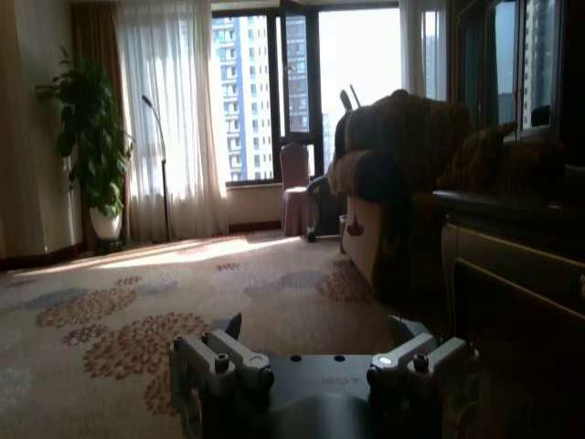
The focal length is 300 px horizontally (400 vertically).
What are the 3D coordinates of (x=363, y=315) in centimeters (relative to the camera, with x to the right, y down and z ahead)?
(36.0, 35.5, 157.1)

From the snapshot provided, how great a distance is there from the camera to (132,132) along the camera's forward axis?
3890 millimetres

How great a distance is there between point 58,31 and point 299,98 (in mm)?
2864

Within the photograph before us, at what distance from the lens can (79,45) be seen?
11.851 feet

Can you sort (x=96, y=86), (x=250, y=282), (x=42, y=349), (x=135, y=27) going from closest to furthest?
(x=42, y=349) → (x=250, y=282) → (x=96, y=86) → (x=135, y=27)

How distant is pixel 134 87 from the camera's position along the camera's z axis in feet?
12.632

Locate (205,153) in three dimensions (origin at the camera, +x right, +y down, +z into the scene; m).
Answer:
(-1.195, -0.721, 3.940)

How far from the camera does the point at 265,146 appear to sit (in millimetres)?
4198

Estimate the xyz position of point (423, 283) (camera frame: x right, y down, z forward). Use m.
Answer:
(0.714, 0.239, 1.647)

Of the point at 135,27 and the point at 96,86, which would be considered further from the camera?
the point at 135,27

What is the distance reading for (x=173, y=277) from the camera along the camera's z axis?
240.9 cm

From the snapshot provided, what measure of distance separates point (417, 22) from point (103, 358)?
4.352 m

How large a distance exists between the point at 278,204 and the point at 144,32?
239.0 cm

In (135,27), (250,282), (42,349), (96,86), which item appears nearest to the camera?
(42,349)

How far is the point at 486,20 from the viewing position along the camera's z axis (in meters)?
3.397

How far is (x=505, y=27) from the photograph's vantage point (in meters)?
3.236

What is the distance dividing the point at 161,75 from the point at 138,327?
308.4cm

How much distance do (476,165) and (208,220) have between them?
313.6cm

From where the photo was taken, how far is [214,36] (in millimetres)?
4027

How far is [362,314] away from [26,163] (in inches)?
135.06

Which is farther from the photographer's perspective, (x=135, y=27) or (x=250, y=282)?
(x=135, y=27)

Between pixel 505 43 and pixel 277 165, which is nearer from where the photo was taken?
pixel 505 43

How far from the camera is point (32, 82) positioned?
2.977 metres
